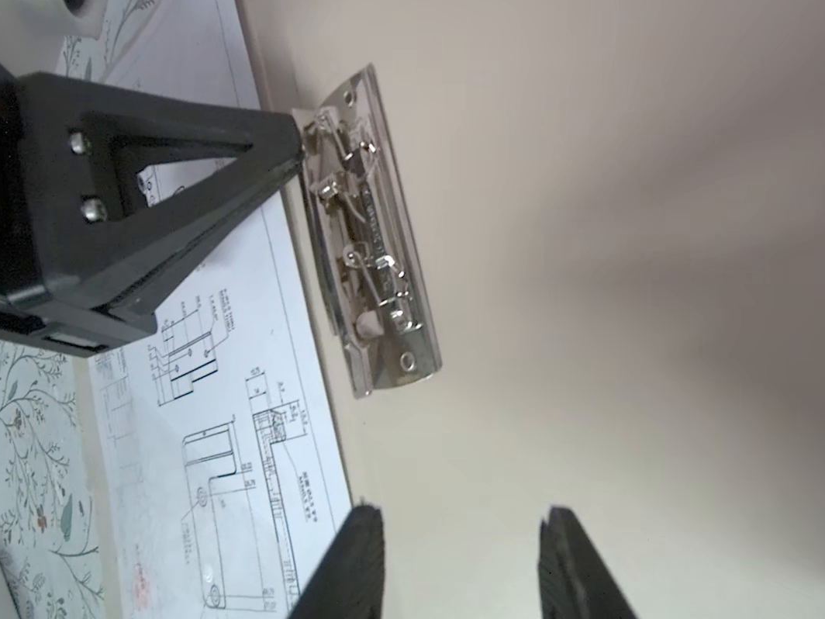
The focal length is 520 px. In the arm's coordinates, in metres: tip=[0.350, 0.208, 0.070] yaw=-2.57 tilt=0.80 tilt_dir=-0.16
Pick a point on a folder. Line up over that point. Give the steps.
Folder: pixel (770, 110)
Where the gripper would land: (579, 450)
Offset right in the image: about 0.046 m
Offset up in the image: about 0.076 m
Image right, in the arm's axes = (cos(yaw), sin(yaw)) = (cos(-2.57), sin(-2.57)) = (-0.841, -0.541)
Image up, in the arm's axes = (-sin(yaw), cos(yaw)) = (0.541, -0.841)
Move = offset right * image right + offset up * image up = 0.046 * (-0.841, -0.541) + 0.076 * (0.541, -0.841) = (0.002, -0.089) m
Target = tip + move = (0.350, 0.208) + (0.002, -0.089) = (0.352, 0.119) m
Distance to move = sqrt(0.002^2 + (-0.089)^2) = 0.089 m
Lined up before the move (within 0.02 m)? 0.089 >= 0.02, so no
